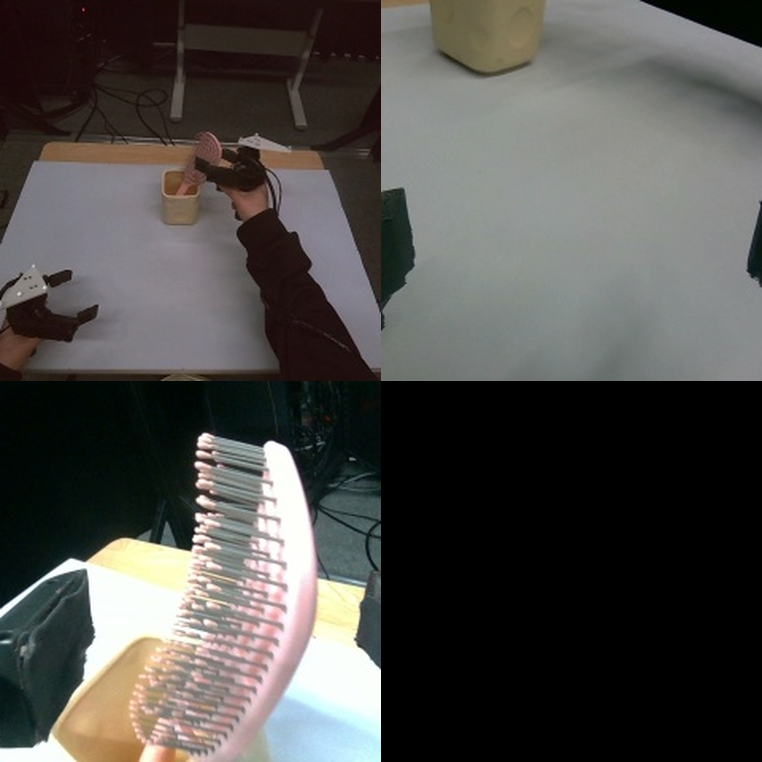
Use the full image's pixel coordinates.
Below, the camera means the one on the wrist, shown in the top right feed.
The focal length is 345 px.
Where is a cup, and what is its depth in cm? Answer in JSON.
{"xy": [486, 32], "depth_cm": 28.0}
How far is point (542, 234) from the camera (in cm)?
18.7
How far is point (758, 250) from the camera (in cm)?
8.2
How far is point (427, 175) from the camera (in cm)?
20.5
